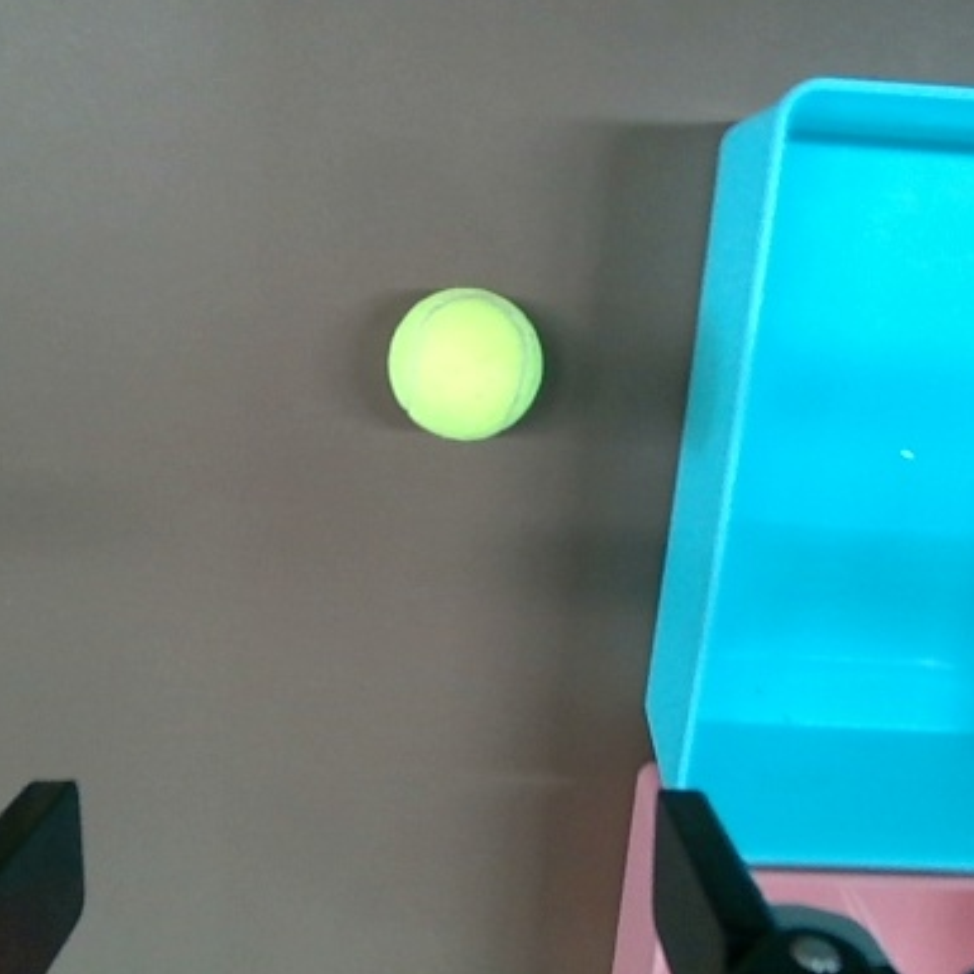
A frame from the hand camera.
Question: How much space is there between your fingertips and the blue bin seen at (949,638)?
(A) 0.111 m
(B) 0.436 m
(C) 0.175 m
(D) 0.276 m
Answer: (B) 0.436 m

Question: How much space is there between your fingertips and the yellow-green tennis ball seen at (466,350)?
(A) 0.254 m
(B) 0.969 m
(C) 1.894 m
(D) 0.496 m
Answer: (A) 0.254 m

